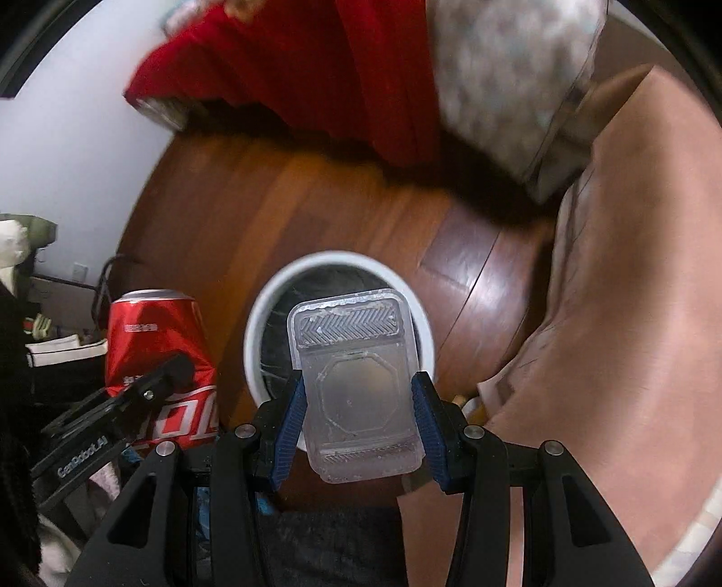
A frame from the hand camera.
Question: How far is the floor at (x=270, y=203) to the bin at (x=257, y=325)? In cm, please. Number only.
Answer: 49.1

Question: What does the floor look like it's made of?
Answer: It looks like it's made of wood.

Question: Kindly provide the distance between the can at (x=153, y=352) and the spot at pixel (x=394, y=179). In cm, please. Number only.
Answer: 60.1

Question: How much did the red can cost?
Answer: I can't tell the can's price from this photo.

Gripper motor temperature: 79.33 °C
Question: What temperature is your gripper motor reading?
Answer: 79.33 °C

Question: Does the spot at pixel (x=341, y=538) appear closer to the camera than the floor at (x=270, y=203) in this picture?
Answer: yes

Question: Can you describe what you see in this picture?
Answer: My gripper is holding a clear plastic container above a round white-rimmed bin on a wooden floor, with a red can to the left, red fabric at the top and pinkish-brown fabric on the right.

